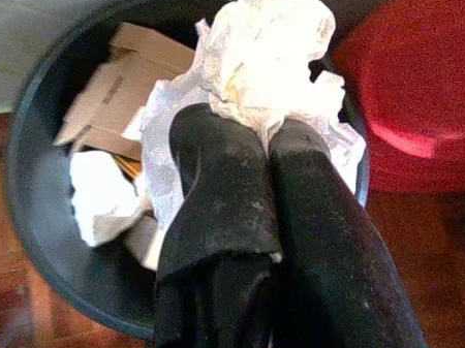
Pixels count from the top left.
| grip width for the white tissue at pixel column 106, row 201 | 0.07 meters. |
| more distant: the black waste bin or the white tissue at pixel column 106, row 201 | The white tissue. |
